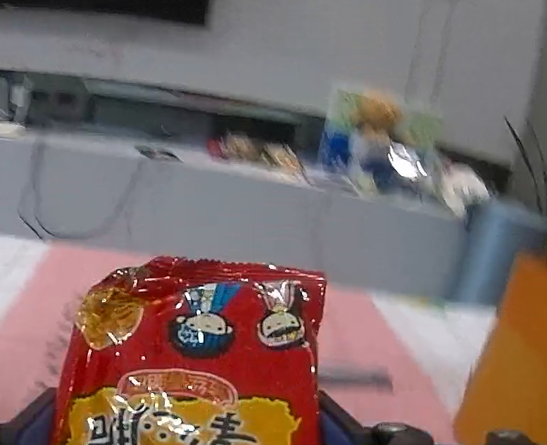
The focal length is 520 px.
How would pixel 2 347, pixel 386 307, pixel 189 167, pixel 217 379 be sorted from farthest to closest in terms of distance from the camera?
pixel 189 167 > pixel 386 307 > pixel 2 347 > pixel 217 379

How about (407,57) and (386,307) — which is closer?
(386,307)

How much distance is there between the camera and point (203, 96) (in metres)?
1.68

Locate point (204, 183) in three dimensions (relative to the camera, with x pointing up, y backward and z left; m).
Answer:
(0.109, -1.465, 0.190)

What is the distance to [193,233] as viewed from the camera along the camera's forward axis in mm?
1498

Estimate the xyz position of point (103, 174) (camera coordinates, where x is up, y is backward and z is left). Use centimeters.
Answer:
(13.9, -141.5, 46.8)

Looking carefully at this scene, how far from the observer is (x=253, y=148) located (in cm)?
169.0

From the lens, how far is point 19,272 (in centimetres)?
35.6

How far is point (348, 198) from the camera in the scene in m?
1.53

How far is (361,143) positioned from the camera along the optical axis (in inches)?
64.94

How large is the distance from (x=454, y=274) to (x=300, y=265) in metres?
0.50

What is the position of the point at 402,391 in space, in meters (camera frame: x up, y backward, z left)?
(-0.103, -0.312, -0.083)

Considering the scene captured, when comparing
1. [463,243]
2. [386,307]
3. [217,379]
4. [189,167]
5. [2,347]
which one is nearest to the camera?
[217,379]

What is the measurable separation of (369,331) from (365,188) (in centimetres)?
123.1

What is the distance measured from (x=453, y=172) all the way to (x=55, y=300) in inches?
61.49

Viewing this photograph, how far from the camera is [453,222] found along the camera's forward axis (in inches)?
62.38

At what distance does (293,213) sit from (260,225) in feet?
0.33

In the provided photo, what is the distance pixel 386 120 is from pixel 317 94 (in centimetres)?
24.1

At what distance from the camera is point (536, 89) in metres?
1.81

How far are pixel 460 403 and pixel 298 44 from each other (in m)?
1.51

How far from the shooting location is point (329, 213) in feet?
5.04

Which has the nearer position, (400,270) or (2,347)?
(2,347)
